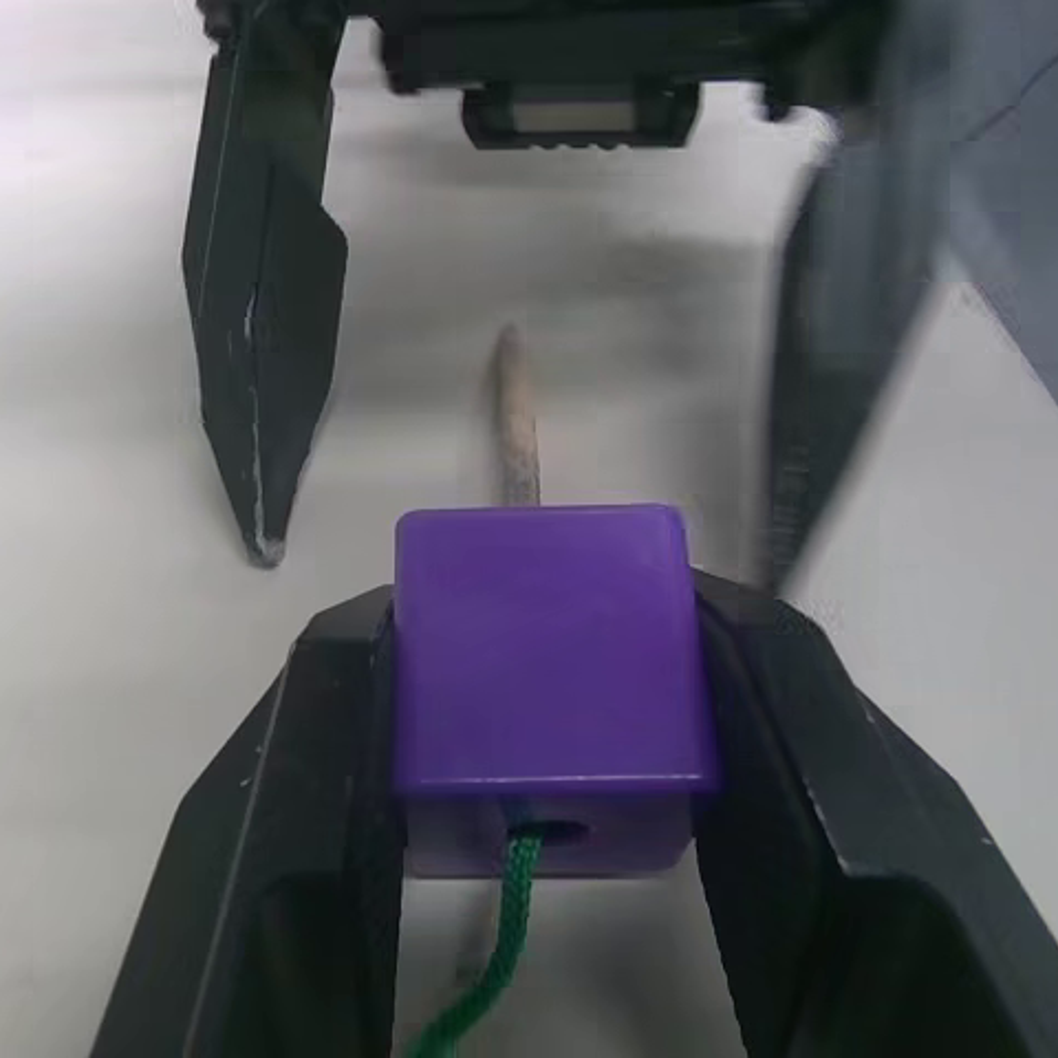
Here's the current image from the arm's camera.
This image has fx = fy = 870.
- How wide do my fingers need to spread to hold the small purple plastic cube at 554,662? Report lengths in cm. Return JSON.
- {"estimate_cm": 2.7}
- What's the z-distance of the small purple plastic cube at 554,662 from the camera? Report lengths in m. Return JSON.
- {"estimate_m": 0.078}
